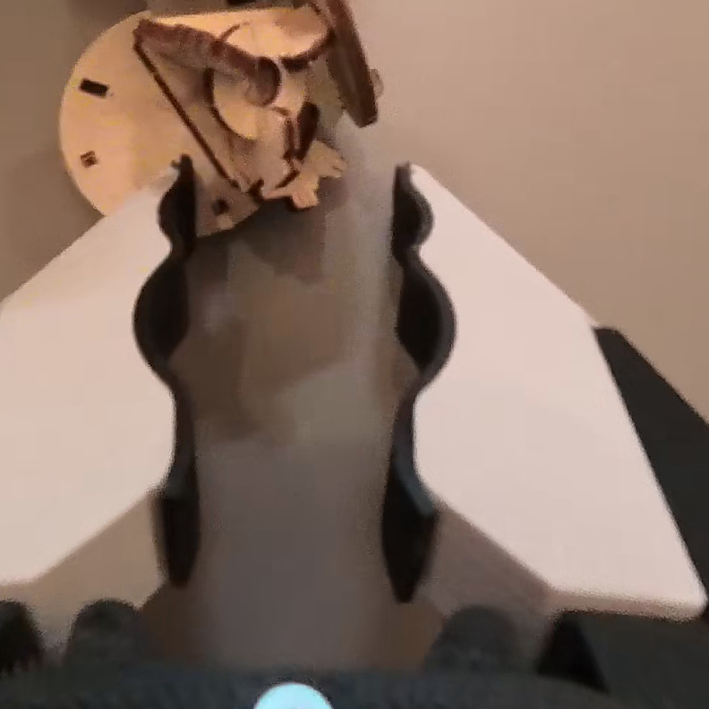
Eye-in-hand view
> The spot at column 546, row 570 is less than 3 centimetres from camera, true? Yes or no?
No.
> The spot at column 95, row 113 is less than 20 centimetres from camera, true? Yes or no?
Yes.
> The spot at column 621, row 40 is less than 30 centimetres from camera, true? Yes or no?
Yes.
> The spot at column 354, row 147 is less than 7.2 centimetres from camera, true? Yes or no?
No.
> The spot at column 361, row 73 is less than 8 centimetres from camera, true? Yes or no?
No.
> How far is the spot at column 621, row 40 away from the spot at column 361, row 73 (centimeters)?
Best guess: 8 centimetres.
